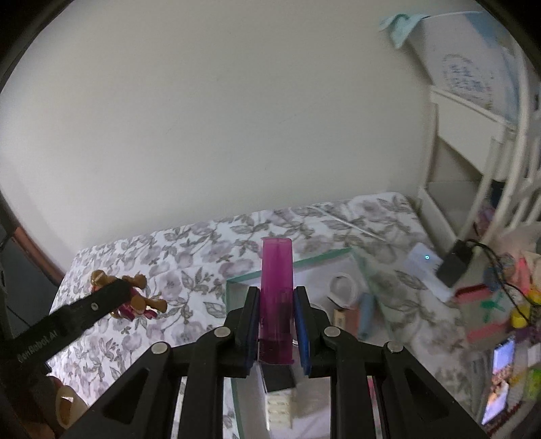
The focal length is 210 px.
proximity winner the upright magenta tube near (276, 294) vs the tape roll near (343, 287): the upright magenta tube
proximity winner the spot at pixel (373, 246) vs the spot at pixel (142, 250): the spot at pixel (373, 246)
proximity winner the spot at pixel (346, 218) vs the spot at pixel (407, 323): the spot at pixel (407, 323)
